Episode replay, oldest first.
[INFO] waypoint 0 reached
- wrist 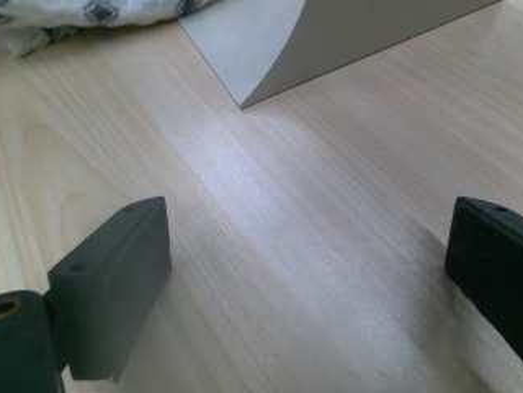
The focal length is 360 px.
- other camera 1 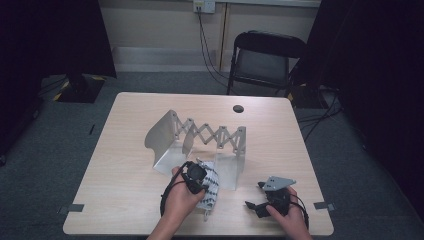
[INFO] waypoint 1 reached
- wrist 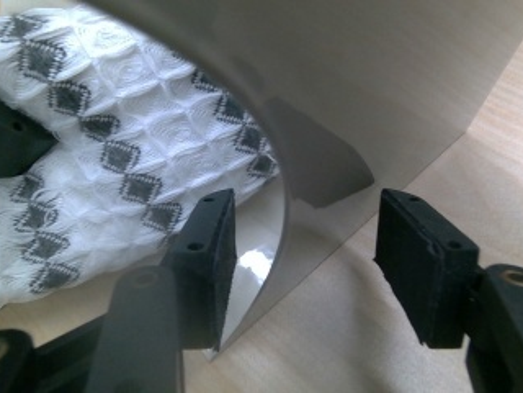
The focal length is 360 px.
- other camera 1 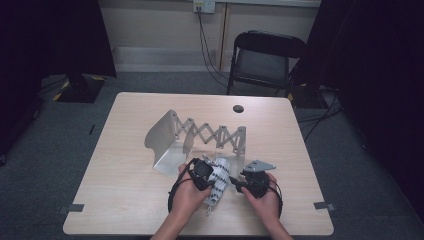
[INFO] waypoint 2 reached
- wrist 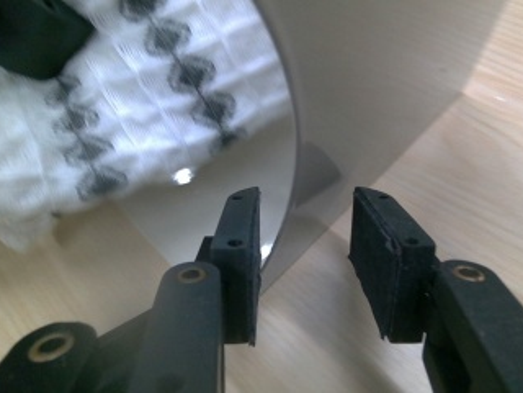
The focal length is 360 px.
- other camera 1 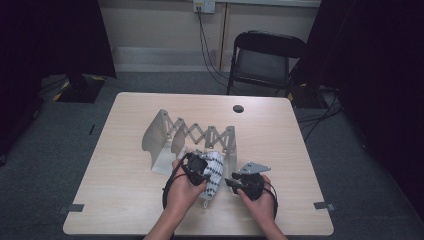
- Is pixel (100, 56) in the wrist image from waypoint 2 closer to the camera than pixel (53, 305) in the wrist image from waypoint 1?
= Yes
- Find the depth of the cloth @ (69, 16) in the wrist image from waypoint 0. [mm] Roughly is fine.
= 145
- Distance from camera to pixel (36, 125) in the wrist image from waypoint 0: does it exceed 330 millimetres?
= No
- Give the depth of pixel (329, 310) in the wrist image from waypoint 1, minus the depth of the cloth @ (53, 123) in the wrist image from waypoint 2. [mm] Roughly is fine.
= 22
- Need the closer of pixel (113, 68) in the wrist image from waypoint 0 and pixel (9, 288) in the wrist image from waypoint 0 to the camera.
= pixel (9, 288) in the wrist image from waypoint 0
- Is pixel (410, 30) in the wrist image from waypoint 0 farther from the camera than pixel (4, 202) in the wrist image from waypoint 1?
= Yes
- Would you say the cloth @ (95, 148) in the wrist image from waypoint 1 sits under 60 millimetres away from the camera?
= No
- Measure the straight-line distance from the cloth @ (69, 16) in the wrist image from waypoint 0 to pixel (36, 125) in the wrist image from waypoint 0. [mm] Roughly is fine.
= 47
